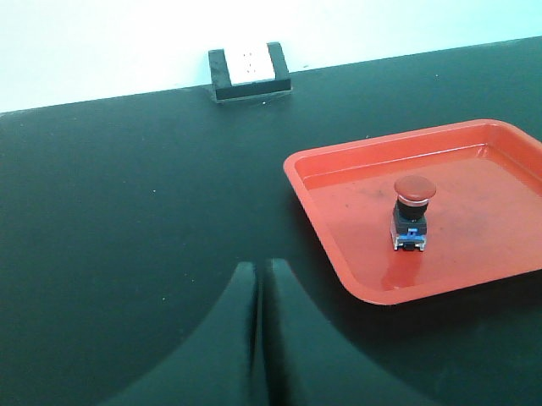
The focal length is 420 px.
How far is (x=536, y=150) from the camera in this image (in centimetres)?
52.5

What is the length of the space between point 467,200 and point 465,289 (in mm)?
140

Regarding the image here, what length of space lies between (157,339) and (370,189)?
0.30 metres

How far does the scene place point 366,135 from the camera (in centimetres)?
64.6

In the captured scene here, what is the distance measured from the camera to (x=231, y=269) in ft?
1.44

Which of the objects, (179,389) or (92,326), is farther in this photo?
(92,326)

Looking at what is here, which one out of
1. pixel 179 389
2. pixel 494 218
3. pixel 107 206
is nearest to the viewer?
pixel 179 389

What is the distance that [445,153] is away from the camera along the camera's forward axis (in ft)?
1.91

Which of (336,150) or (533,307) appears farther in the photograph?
(336,150)

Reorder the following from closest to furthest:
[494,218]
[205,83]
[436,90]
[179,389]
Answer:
[179,389], [494,218], [436,90], [205,83]

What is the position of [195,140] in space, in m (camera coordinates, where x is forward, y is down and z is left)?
(0.667, -0.073, 0.105)

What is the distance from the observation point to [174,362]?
0.07m

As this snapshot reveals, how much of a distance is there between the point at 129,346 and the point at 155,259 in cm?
10.5

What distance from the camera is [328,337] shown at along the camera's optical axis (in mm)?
78

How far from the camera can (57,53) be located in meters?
0.76

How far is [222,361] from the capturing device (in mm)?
69

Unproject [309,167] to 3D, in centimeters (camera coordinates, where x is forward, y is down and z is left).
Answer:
(55.2, -2.5, -6.5)

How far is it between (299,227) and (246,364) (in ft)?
1.36

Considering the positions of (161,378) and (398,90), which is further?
(398,90)

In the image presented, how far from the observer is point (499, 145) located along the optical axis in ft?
1.90

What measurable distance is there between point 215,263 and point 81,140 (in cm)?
38.1

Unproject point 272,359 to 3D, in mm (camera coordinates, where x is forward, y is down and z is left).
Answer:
(96, 39, -3)

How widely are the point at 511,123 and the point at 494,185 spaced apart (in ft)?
0.62
